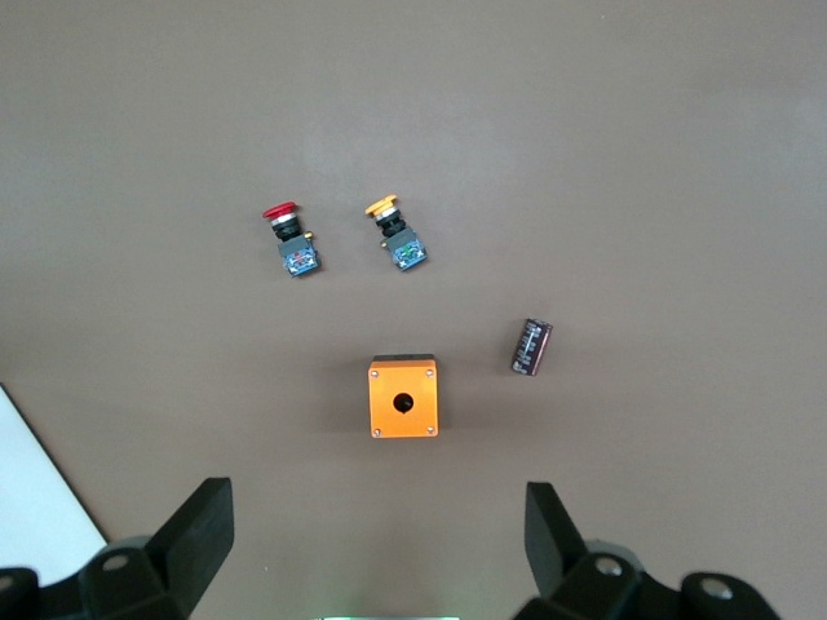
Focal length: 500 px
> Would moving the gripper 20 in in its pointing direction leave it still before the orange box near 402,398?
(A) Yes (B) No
B
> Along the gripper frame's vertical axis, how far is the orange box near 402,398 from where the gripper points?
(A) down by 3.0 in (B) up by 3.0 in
A
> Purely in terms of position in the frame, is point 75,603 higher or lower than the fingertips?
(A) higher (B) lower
B
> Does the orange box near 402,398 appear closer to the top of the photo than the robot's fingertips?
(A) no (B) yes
B
